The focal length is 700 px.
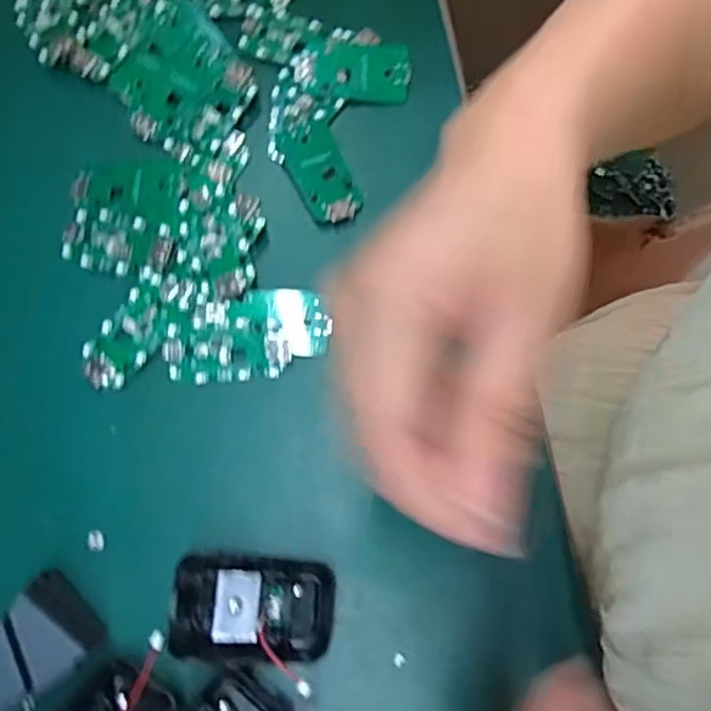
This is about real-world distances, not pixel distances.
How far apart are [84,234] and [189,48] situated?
0.409ft

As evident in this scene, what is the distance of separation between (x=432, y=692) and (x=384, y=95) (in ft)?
1.031

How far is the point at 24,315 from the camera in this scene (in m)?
0.432

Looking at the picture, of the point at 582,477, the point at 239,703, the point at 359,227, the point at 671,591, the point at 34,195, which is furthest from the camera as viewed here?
the point at 34,195

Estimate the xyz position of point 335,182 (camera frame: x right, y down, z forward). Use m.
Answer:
(-0.011, -0.096, 0.384)

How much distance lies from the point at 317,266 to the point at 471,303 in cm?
21.2

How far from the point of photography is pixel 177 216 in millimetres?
373

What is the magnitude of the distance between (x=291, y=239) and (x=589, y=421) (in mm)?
185

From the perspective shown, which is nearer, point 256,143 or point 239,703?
point 239,703

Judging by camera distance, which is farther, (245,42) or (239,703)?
(245,42)

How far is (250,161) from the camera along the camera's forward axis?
392 millimetres

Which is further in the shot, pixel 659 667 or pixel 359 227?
pixel 359 227

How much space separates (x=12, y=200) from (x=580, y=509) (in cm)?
38.8

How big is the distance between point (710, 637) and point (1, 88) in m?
0.491

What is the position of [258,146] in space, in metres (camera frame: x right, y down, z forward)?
(-0.055, -0.119, 0.395)

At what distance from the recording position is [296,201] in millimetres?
385

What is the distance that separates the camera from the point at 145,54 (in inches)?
15.96

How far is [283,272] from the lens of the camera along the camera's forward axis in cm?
37.8

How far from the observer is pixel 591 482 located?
0.335 m

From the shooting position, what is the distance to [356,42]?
0.414m

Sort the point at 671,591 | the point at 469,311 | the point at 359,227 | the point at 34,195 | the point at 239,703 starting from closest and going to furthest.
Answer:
the point at 469,311 < the point at 671,591 < the point at 239,703 < the point at 359,227 < the point at 34,195

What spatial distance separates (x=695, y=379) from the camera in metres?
0.230

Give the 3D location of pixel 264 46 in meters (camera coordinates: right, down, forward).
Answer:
(-0.053, -0.181, 0.407)
